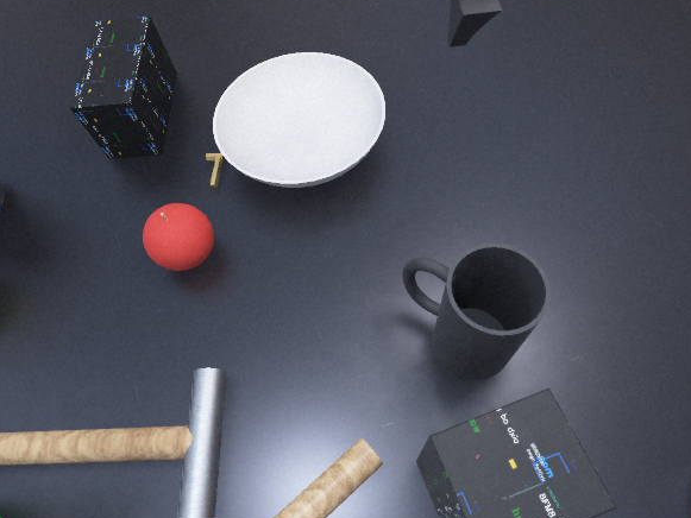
the box located at (126, 88) z-depth: 483 millimeters
the hex key located at (215, 168) z-depth: 518 millimeters
the mug located at (487, 298) z-depth: 404 millimeters
point (20, 471) z-depth: 396 millimeters
point (140, 365) z-depth: 430 millimeters
point (184, 471) z-depth: 364 millimeters
sensor-to-point (225, 390) distance: 405 millimeters
